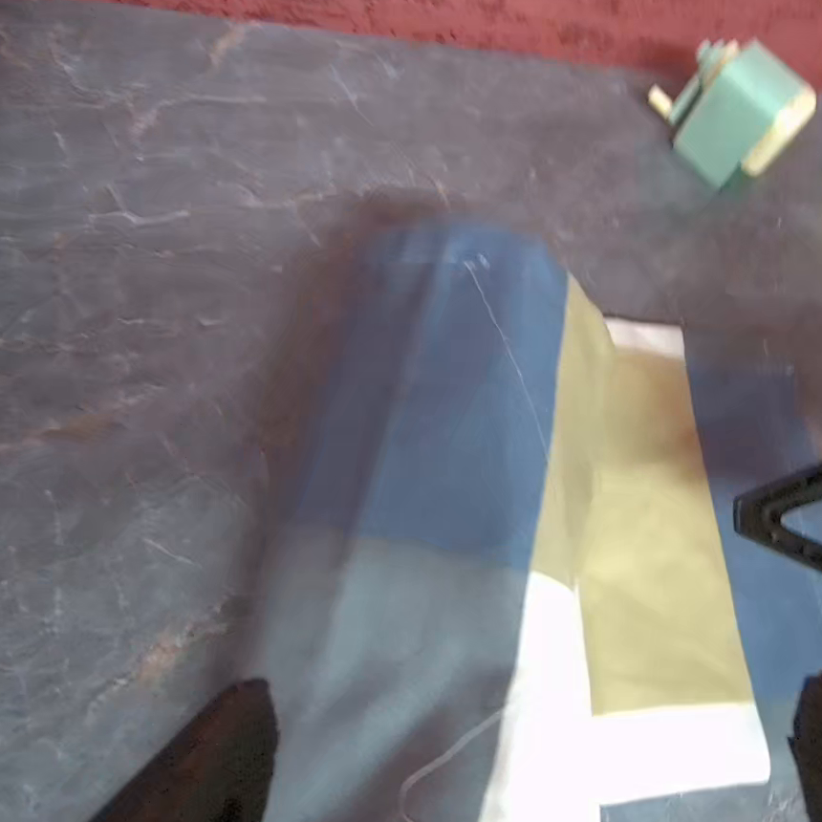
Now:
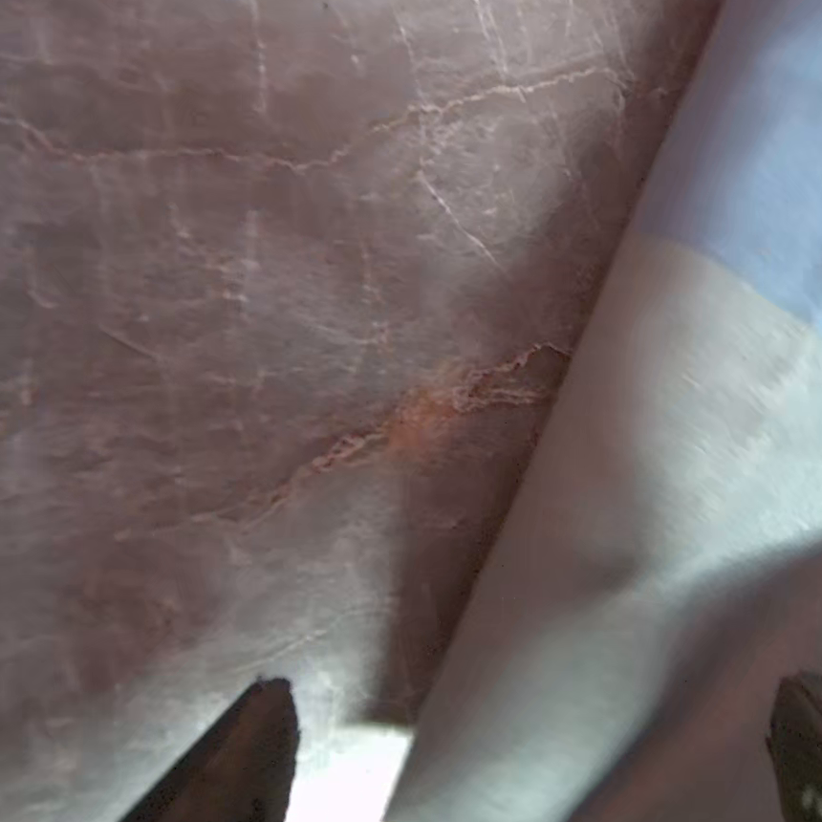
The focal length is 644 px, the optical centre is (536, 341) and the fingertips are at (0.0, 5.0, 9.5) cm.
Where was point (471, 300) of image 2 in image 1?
[182, 588]
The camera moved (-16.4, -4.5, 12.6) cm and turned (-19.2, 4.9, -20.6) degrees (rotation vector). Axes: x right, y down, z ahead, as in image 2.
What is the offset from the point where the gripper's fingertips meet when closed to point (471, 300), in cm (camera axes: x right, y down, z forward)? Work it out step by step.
Match in image 1: (182, 588)
Lens distortion: small
Without the rotation = (182, 588) rotated by (19.2, -4.9, 20.6) degrees = (94, 223)
Parallax in x = 94 - 471 = -377 px
Pixels from centre = 94 - 536 = -442 px
Depth = (focal length * move right - pixels from centre * move ahead) / parallax = (644 * (-16.4) - (-442) * 12.6) / (-377) = (-10561.6 - (-5569.2)) / (-377) = -4992.4 / (-377) = 13.2 cm
Right of the camera = (x - centre x) * depth / focal length = (471 - 536) * 13.2 / 644 = -1.3 cm
Down from the camera = (y - centre y) * depth / focal length = (300 - 341) * 13.2 / 644 = -0.8 cm
From the fingertips = (right, down, depth) - fingertips = (-1.3, -0.8, 13.2) - (0.0, 5.0, 9.5) = (-1.3, -5.8, 3.7) cm
Is that point where the fingertips would close? no
